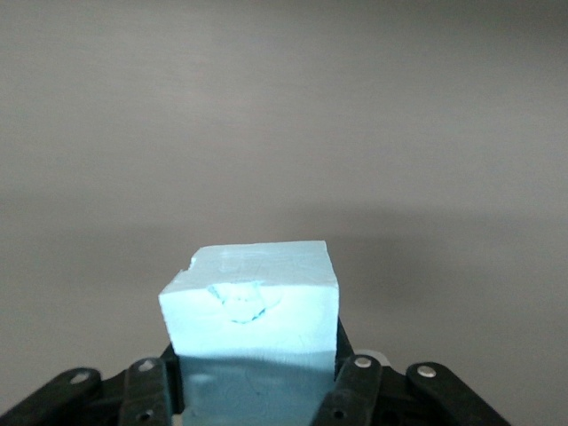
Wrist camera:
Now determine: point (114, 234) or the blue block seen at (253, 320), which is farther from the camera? point (114, 234)
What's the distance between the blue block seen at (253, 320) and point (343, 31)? 12.3 inches
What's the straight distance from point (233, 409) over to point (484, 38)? 15.1 inches
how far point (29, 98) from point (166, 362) 14.5 inches
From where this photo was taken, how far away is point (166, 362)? 4.7 inches
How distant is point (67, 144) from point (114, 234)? 4.2 inches
